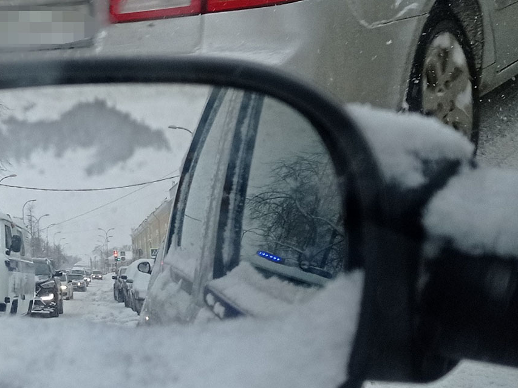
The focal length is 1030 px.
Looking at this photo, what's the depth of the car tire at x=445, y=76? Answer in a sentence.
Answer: From the lens, the car tire at x=445, y=76 is about 4.12 m away.
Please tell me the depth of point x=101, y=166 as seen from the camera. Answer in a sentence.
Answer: From the viewpoint of this photo, point x=101, y=166 is 1.88 m away.
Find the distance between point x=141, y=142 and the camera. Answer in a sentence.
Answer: Relative to the camera, point x=141, y=142 sits at a depth of 1.88 m.
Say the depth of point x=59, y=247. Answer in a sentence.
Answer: Measured from the camera, point x=59, y=247 is 1.90 m away.
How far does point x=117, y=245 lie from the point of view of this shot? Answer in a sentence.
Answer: Seen from the camera, point x=117, y=245 lies at a depth of 1.87 m.
